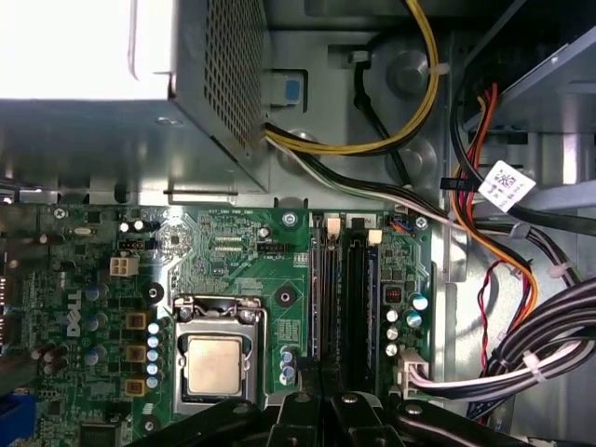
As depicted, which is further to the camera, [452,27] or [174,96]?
[452,27]

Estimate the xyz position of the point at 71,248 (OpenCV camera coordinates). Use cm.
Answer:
(-13.0, 1.2, 21.1)

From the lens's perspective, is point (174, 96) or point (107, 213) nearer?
point (174, 96)

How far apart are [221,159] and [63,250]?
14.7 centimetres

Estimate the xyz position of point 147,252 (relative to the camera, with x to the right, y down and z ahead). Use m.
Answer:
(-0.084, 0.014, 0.209)

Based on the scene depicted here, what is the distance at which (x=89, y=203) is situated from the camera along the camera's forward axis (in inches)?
8.51

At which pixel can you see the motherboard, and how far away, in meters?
[234, 262], 0.207 meters

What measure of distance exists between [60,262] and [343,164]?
0.562 ft

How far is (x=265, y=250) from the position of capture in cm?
20.2

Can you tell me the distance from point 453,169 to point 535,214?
8.3 cm

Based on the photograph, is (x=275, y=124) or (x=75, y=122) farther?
(x=275, y=124)

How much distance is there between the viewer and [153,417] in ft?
0.675

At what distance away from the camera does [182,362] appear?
0.658ft

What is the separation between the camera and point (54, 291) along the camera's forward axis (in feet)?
0.690

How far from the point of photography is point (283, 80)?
0.219m

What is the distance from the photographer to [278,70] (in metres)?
0.221

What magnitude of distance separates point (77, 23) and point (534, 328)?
0.564ft

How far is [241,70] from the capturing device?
0.430 ft
